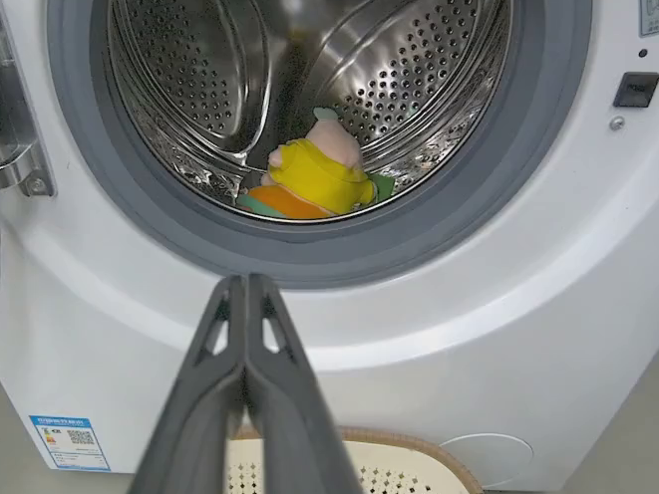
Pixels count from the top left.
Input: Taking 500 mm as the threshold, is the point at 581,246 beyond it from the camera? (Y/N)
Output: N.
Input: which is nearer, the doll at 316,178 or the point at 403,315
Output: The point at 403,315.
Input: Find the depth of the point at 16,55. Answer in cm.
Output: ~29.2 cm.
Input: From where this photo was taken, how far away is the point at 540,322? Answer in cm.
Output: ~41.8 cm.
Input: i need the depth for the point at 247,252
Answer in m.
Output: ~0.404 m.
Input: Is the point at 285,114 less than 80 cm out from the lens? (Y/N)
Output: Y.
